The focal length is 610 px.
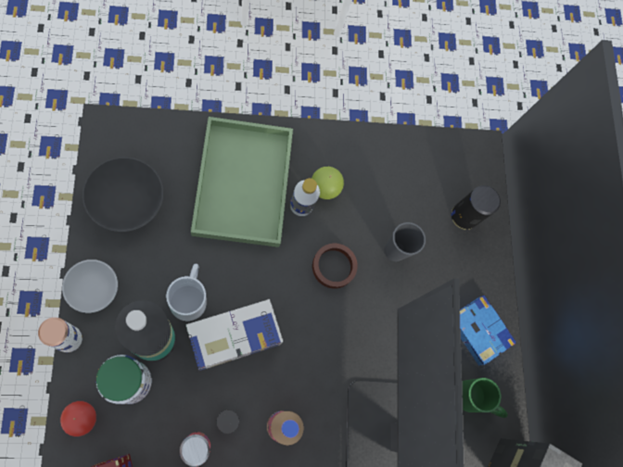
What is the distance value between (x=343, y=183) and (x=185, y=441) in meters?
0.632

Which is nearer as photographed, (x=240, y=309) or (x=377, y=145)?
(x=240, y=309)

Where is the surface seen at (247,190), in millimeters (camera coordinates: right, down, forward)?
(-143, -97, 1369)

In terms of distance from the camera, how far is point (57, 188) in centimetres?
215.4

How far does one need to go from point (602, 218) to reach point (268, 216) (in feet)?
2.179

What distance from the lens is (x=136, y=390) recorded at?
3.533 ft

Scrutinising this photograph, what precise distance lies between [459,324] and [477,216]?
1.465 feet

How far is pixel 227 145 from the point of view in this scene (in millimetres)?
1391

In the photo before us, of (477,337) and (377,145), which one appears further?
(377,145)

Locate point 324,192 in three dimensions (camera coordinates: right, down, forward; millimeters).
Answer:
(29, -91, 1342)

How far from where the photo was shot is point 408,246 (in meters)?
1.365

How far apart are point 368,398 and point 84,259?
2.175 ft

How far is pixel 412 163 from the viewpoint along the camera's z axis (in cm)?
145.2

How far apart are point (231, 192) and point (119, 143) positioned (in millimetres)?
276

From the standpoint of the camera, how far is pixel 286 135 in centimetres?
141.8

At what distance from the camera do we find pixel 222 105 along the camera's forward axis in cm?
233.9

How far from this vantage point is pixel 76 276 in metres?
1.252

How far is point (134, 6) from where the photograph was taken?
2400mm

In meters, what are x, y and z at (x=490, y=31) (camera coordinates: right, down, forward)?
(0.757, -0.853, 2.618)

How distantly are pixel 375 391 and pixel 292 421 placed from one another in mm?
244

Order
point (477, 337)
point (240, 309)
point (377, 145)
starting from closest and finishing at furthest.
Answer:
point (240, 309) < point (477, 337) < point (377, 145)

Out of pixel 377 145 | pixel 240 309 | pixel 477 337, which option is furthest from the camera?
pixel 377 145

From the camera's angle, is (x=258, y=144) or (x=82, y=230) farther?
(x=258, y=144)
